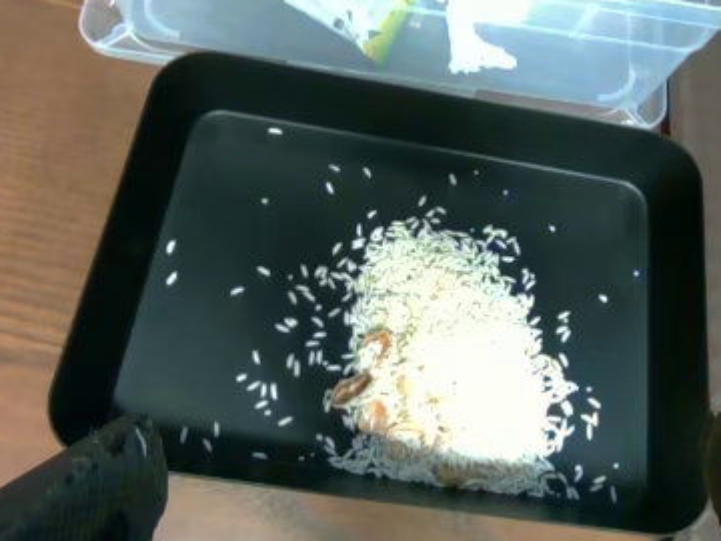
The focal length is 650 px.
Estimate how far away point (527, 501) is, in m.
0.287
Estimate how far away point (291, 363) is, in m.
0.300
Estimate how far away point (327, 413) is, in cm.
29.4
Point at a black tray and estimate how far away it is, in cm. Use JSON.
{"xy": [599, 181], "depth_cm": 35.7}
